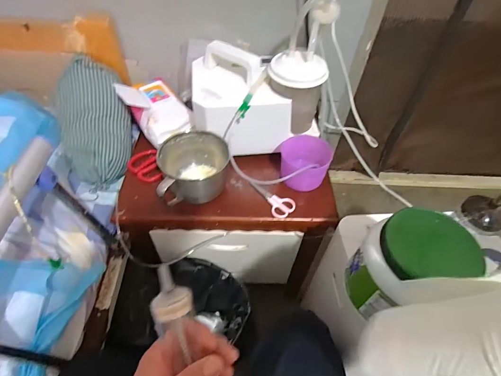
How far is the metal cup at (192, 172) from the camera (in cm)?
62.7
